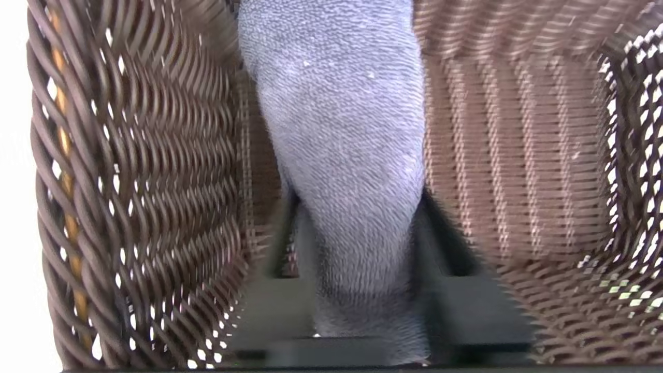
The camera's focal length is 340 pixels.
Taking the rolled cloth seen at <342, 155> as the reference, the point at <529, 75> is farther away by 7 cm.
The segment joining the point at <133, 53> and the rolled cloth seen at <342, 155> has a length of 8 cm.
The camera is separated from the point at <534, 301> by 18 cm.
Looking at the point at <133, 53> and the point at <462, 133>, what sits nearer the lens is the point at <133, 53>.
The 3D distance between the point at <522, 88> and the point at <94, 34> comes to 22 cm.
